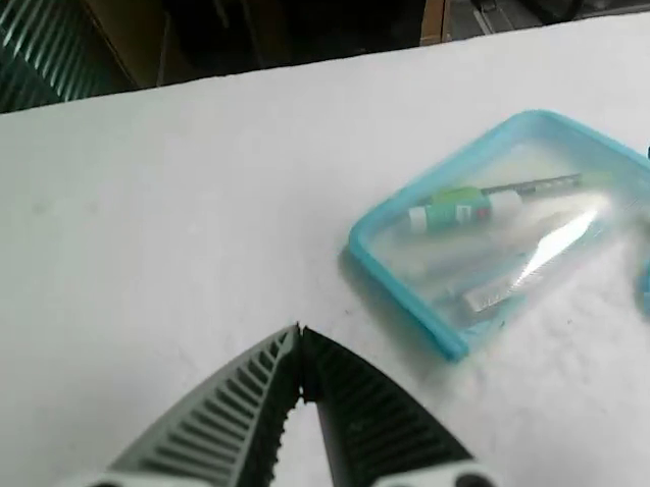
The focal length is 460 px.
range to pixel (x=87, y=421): 30 cm
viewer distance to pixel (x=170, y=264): 37 cm
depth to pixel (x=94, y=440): 30 cm
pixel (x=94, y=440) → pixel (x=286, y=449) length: 13 cm
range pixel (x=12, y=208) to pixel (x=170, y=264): 18 cm
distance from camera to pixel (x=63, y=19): 89 cm
